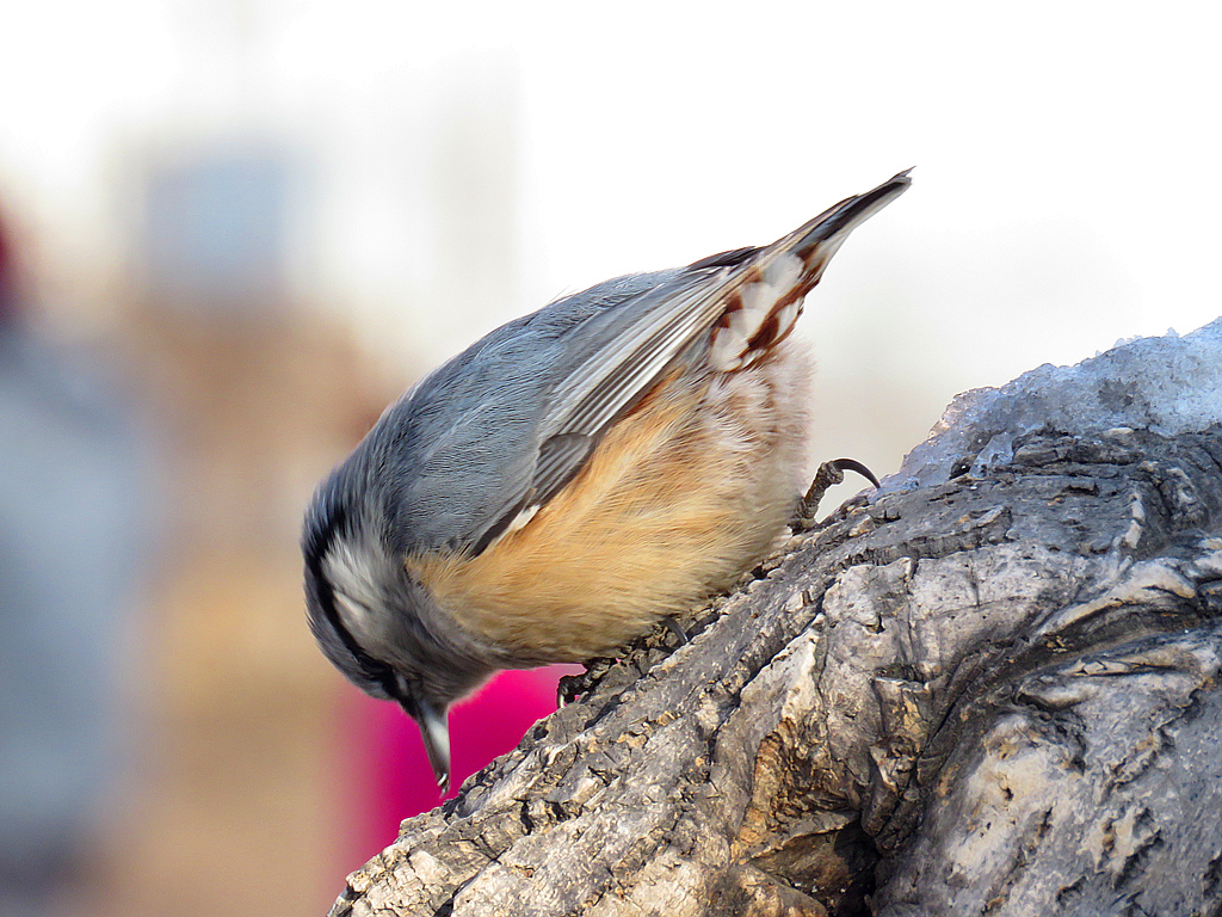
d(pixel (1093, 642), the nuthatch at (571, 475)): 0.079 m
the nuthatch at (571, 475) rearward offset from pixel (590, 783): 0.034 m
estimated depth of pixel (1156, 690): 0.131 m
camera proximity pixel (1093, 642) vs pixel (586, 349): Pixel (1093, 642)
range pixel (590, 783) to pixel (586, 349): 0.072 m
